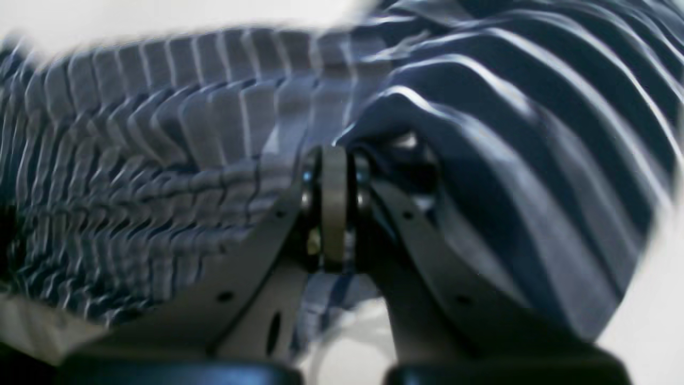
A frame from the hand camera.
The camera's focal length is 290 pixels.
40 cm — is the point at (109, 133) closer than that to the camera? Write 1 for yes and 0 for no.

1

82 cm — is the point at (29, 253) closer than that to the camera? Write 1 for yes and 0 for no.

1

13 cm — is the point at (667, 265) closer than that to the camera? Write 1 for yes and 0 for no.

0

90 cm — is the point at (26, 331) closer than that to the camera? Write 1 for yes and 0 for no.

1

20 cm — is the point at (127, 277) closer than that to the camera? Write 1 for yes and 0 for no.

0

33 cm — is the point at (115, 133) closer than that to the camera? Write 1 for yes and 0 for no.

1

